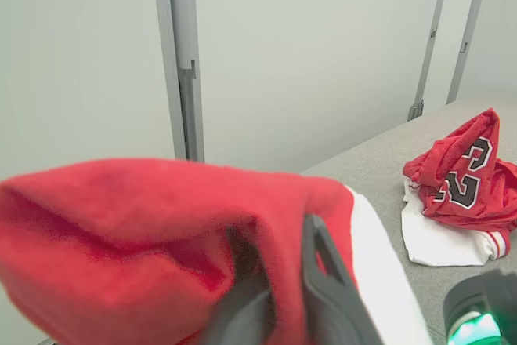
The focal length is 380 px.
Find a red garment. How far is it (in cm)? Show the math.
Location: (471, 192)
Endpoints: (446, 136), (493, 231)
Span in the image = √((493 - 446)² + (231 - 136)²) = 106 px
Physical span ≈ 13.1 cm
Depth = focal length × physical span / span in the image = 380 × 13.1 / 106 = 47.0 cm
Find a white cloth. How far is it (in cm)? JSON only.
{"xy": [443, 245], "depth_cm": 47.7}
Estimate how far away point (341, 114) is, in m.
1.172
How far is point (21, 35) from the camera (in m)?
0.483
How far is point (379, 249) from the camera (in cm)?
12.0
